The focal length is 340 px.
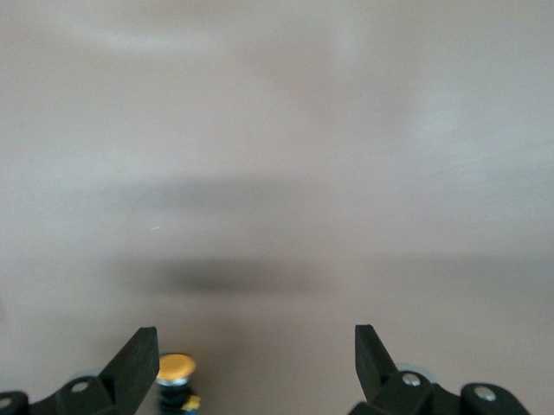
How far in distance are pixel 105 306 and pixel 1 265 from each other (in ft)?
0.42

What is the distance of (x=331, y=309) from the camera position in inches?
12.84

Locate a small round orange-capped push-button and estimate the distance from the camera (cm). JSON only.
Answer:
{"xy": [177, 370], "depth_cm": 32.7}

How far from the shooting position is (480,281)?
0.30 meters

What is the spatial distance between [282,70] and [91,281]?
295 mm

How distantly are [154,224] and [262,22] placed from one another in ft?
0.73

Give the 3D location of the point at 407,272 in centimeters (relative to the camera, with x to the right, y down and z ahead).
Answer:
(12.0, 6.0, 31.2)

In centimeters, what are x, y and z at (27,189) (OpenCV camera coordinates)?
(-27.0, -2.0, 35.6)

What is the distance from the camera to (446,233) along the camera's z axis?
30.3cm

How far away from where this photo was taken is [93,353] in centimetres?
36.5

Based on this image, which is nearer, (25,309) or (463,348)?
(463,348)

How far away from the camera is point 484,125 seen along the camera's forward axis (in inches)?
11.40

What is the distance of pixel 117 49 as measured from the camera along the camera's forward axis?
12.71 inches

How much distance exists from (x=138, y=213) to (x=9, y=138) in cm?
16.2

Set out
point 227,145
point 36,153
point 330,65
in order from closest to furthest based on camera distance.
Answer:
point 330,65
point 227,145
point 36,153

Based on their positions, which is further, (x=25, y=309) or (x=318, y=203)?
(x=25, y=309)

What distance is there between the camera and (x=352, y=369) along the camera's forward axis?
12.91 inches

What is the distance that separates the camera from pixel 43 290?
1.200ft
